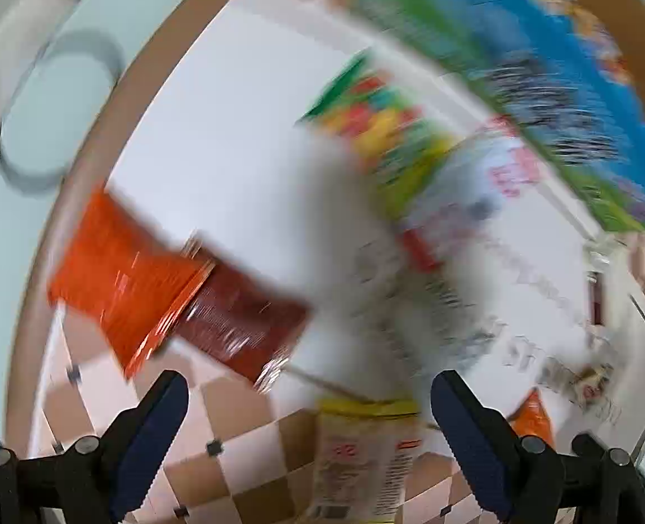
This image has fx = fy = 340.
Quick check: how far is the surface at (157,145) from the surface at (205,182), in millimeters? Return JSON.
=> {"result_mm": 40}
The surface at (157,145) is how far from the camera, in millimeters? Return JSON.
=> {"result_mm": 179}
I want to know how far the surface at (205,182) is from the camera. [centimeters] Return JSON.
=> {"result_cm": 18.5}
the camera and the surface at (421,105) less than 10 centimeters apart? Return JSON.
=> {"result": false}
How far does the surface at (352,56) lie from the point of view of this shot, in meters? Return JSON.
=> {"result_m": 0.198}
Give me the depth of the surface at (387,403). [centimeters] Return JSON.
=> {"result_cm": 21.0}
